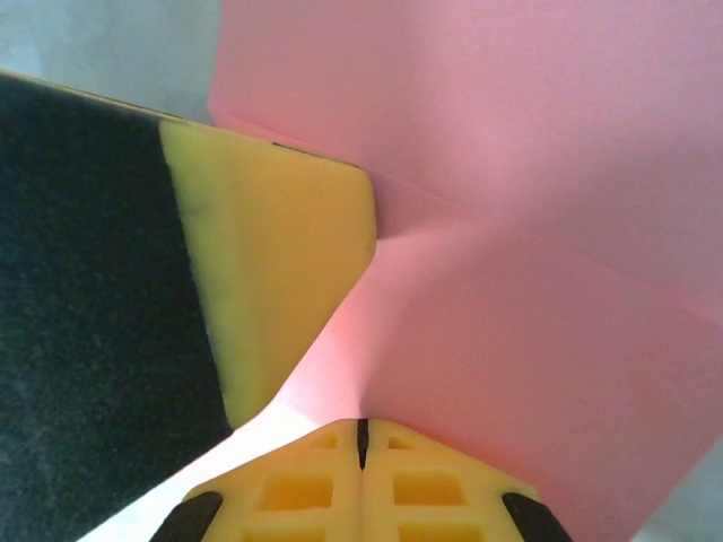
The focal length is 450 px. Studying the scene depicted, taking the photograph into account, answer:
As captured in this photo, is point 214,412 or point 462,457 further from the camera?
point 462,457

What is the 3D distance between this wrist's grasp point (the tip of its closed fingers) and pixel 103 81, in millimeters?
102

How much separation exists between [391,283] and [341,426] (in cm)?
2.9

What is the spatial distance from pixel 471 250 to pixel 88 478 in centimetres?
6.0

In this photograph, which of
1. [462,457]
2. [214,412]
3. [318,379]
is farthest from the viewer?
[318,379]

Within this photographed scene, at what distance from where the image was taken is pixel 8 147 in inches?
1.36

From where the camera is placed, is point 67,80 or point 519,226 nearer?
point 519,226

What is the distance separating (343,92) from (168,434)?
0.193 feet

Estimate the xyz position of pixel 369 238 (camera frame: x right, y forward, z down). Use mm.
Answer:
(1, 76, -6)

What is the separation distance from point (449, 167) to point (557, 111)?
0.017 m

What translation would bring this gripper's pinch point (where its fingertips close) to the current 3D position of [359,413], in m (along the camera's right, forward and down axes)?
(-0.001, 0.001, -0.006)

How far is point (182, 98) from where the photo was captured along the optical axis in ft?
0.305

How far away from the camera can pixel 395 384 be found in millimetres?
88

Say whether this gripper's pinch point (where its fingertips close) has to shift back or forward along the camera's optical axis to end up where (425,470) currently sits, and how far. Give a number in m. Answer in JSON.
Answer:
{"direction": "back", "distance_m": 0.023}

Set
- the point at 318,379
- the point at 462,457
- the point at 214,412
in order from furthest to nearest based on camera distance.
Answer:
1. the point at 318,379
2. the point at 462,457
3. the point at 214,412

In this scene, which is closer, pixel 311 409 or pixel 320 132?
pixel 320 132

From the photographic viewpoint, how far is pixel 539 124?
0.207 ft

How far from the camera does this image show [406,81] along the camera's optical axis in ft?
0.231

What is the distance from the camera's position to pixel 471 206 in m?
0.071

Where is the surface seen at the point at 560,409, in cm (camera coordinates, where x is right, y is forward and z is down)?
(3.3, 7.4, 2.2)

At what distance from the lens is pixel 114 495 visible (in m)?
0.048

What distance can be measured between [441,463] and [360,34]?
71mm

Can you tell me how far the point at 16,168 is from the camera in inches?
1.39

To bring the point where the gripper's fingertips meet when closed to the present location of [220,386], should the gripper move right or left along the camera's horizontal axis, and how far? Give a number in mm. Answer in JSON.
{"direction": "left", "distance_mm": 16}

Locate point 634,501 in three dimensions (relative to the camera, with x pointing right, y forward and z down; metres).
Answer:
(0.045, 0.072, 0.037)

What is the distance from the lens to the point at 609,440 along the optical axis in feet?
0.234

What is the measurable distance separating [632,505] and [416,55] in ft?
0.265
